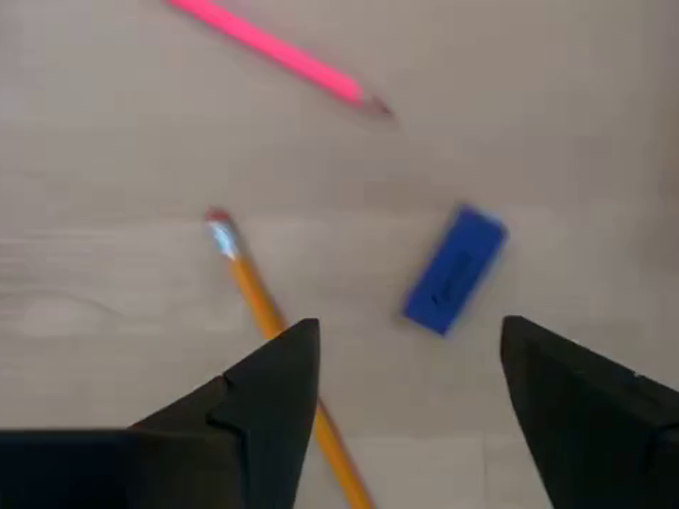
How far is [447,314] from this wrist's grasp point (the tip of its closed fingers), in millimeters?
77

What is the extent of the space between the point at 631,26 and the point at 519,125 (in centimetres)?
5.5

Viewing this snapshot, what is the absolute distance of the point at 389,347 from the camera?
0.190 meters

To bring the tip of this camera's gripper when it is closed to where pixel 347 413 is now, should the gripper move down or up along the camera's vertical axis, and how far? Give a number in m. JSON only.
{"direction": "down", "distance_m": 0.049}

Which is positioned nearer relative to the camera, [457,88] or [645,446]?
[645,446]

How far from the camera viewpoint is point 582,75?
0.170 metres

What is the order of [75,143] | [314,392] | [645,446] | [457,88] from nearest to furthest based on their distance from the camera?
[645,446]
[314,392]
[457,88]
[75,143]

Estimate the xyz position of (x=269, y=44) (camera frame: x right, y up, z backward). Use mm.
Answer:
(-27, 81, -178)

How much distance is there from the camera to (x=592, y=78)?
0.555 ft

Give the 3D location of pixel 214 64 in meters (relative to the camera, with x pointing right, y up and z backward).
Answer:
(-0.050, 0.076, -0.186)

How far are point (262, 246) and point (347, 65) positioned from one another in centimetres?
8.0

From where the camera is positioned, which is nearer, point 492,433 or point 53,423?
point 492,433

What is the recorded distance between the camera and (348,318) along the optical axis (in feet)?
0.625

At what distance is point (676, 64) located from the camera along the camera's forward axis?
0.165 m

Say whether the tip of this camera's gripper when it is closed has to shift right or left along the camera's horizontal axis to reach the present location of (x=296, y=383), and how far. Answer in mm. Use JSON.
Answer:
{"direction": "left", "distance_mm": 24}

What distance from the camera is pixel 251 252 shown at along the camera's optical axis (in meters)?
0.192

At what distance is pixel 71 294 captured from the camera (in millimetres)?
203

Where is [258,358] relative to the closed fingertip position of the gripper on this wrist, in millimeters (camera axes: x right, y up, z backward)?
(-31, 1, 27)

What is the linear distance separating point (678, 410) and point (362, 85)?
0.154 m

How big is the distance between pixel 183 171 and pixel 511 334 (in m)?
0.148

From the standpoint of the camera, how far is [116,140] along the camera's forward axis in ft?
0.635

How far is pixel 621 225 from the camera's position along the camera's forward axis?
0.174m

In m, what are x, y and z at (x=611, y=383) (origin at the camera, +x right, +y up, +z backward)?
(0.042, -0.020, -0.067)

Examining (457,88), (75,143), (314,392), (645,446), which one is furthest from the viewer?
(75,143)

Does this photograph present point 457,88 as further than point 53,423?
No

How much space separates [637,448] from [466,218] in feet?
0.407

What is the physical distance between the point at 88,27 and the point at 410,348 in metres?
0.186
